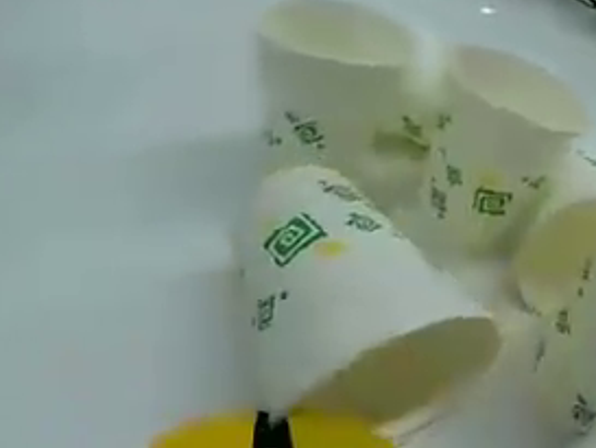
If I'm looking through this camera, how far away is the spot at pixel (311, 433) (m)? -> About 0.095 meters.
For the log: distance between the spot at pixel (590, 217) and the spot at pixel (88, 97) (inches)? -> They're about 11.4 inches apart.
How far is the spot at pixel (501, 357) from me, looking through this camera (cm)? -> Looks like 18.2 centimeters.
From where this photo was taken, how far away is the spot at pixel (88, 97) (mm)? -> The camera is 270 millimeters from the spot at pixel (88, 97).
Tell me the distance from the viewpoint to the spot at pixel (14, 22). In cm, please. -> About 34.3 centimeters from the camera.
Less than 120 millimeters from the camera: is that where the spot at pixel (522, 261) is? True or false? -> False.
